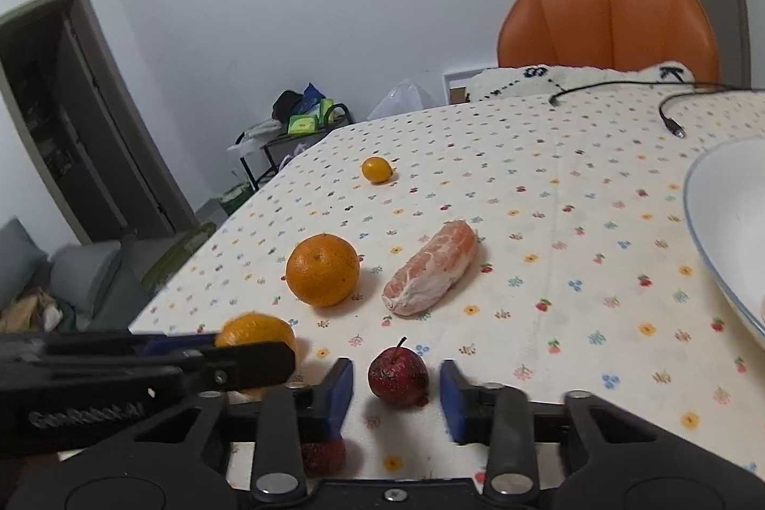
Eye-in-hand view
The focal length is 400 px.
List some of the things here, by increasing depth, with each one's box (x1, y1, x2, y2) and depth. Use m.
small orange fruit: [286, 233, 360, 307], 0.218 m
small orange fruit: [361, 156, 393, 183], 0.344 m
white patterned cloth: [466, 61, 694, 102], 0.733 m
gray sofa cushion: [49, 241, 121, 318], 1.228 m
clear plastic bag: [368, 79, 436, 120], 1.490 m
clear plastic bag: [226, 120, 282, 159], 1.872 m
black side table: [240, 104, 354, 191], 2.042 m

